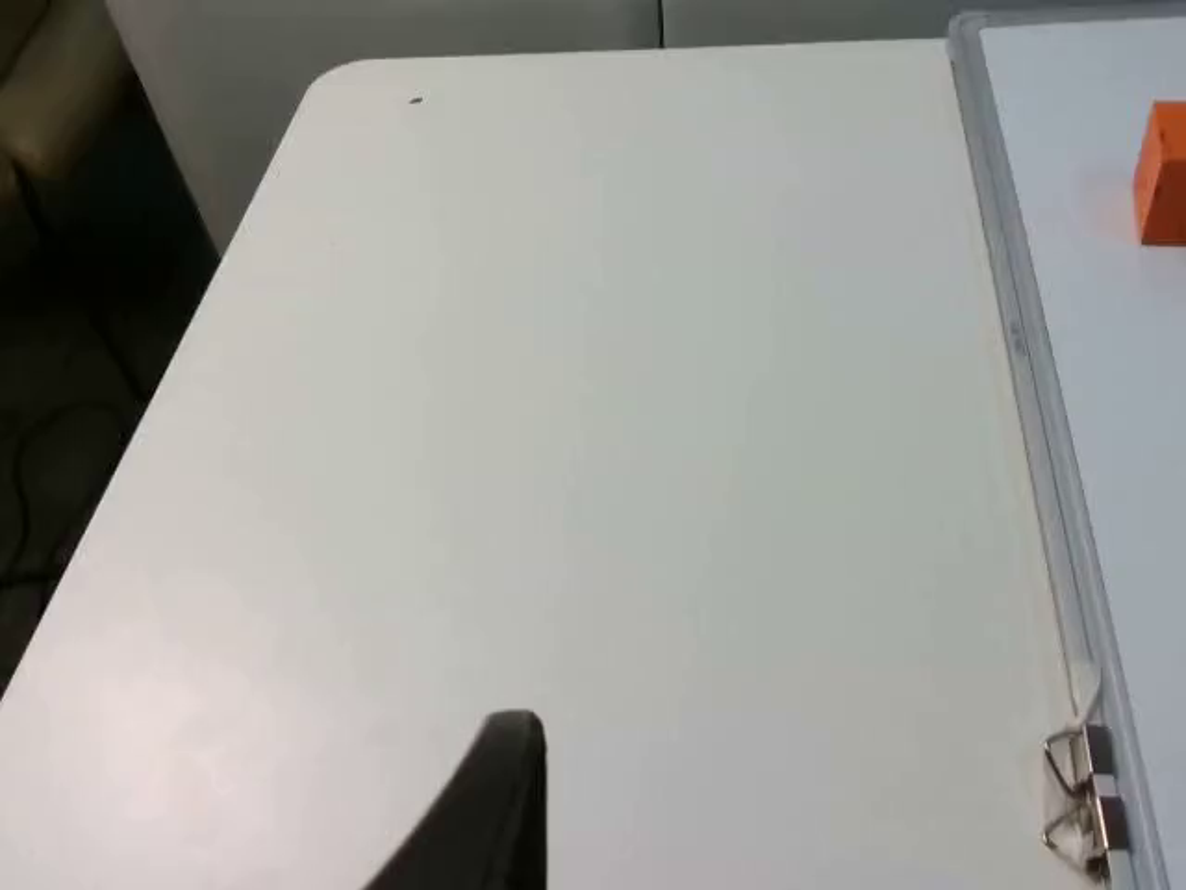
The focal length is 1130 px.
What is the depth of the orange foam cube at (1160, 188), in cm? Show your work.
Real size ~ 6.8 cm
Edge pixels: (1160, 102), (1160, 243)
Size in pixels = 243 - 102 = 141 px
Distance = focal length * real size / size in pixels = 1130 * 6.8 / 141 = 54.5 cm
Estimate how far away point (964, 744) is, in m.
0.41
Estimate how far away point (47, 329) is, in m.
1.86
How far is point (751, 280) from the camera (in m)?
0.59
